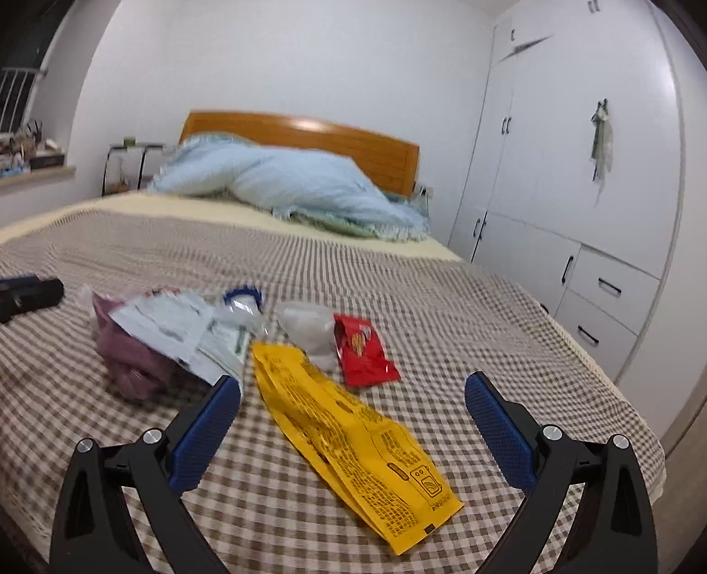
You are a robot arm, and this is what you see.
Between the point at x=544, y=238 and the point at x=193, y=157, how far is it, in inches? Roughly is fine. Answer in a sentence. Between the point at x=193, y=157 and the point at x=544, y=238, the distance is 77 inches.
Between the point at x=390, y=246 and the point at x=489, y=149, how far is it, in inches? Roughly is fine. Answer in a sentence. Between the point at x=489, y=149 and the point at x=390, y=246, the distance is 53 inches.
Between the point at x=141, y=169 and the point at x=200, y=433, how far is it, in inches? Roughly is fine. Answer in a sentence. Between the point at x=200, y=433 and the point at x=141, y=169, the distance is 79 inches.
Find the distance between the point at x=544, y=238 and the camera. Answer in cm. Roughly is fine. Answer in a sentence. From the lens, the point at x=544, y=238 is about 111 centimeters away.
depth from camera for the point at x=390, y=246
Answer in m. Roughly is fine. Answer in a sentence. The distance between the lens and the point at x=390, y=246 is 1.01 meters.
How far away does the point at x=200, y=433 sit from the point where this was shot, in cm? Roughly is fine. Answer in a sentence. Measured from the camera, the point at x=200, y=433 is 7 centimeters away.
